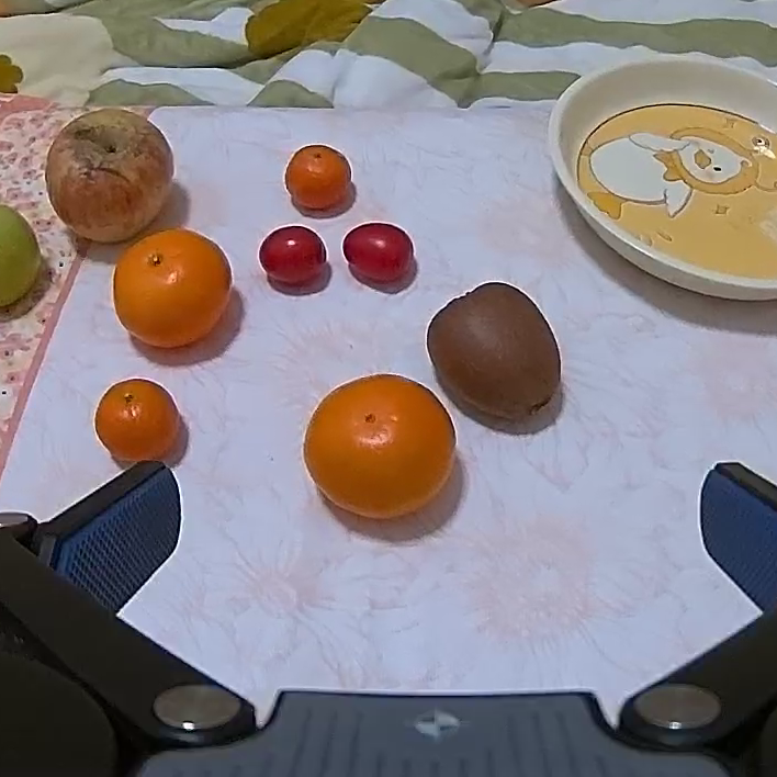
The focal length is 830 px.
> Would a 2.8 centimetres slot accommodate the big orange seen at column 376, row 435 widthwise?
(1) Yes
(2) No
(2) No
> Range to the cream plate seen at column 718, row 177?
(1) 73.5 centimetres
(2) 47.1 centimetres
(2) 47.1 centimetres
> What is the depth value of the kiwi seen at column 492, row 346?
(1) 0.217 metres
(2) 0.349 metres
(2) 0.349 metres
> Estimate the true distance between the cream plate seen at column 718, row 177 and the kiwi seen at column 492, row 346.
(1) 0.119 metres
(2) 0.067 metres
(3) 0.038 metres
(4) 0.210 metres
(4) 0.210 metres
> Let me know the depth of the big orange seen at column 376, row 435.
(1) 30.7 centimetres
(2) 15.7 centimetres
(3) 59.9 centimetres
(1) 30.7 centimetres
